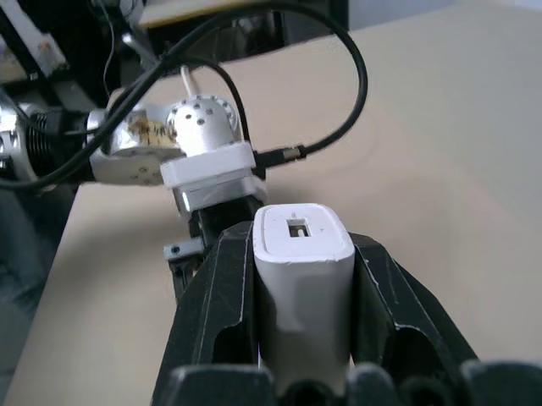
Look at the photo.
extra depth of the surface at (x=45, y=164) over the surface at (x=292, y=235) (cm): 16.7
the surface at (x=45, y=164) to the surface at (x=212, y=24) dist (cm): 16.7
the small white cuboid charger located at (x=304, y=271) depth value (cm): 6.6
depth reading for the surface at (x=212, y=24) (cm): 17.6
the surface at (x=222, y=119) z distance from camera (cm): 25.8
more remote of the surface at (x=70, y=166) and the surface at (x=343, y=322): surface at (x=70, y=166)
